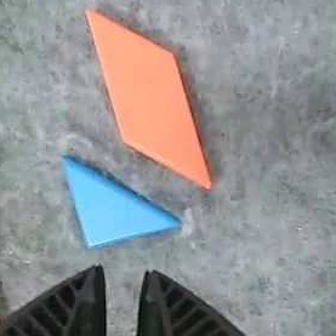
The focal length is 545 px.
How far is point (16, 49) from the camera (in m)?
0.202
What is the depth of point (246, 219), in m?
0.193
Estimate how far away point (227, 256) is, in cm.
19.4
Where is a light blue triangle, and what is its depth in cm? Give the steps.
Pixel: (110, 205)
Edge pixels: (89, 247), (123, 186)
Span in pixels = sqrt((123 - 89)**2 + (247 - 186)**2) = 70 px
True span ~ 2.4 cm
Distance from the camera = focal length * true span / span in pixels = 545 * 2.4 / 70 = 18.7 cm
